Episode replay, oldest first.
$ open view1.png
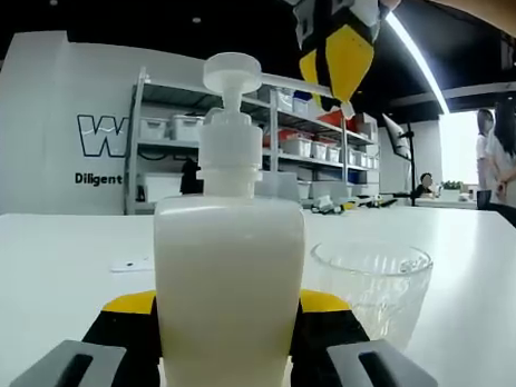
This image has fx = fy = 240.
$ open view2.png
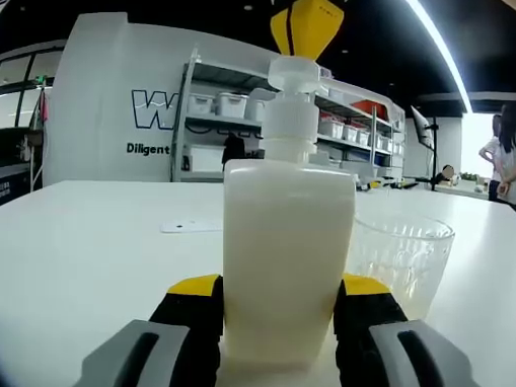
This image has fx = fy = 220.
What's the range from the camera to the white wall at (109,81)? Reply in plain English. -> The range from the camera to the white wall at (109,81) is 1.78 metres.
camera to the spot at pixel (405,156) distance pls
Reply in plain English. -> Looking through the camera, the spot at pixel (405,156) is about 4.07 metres away.
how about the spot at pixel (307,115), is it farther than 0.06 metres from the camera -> Yes
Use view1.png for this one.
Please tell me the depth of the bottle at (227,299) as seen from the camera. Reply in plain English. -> The camera depth at the bottle at (227,299) is 0.08 metres.
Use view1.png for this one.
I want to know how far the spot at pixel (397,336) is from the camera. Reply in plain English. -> Seen from the camera, the spot at pixel (397,336) lies at a depth of 0.15 metres.
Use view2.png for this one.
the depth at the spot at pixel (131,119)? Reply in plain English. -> The distance from the camera to the spot at pixel (131,119) is 2.04 metres.
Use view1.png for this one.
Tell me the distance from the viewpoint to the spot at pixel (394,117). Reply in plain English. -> The camera depth at the spot at pixel (394,117) is 4.43 metres.
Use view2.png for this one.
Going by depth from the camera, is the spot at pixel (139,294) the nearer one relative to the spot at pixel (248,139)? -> Yes
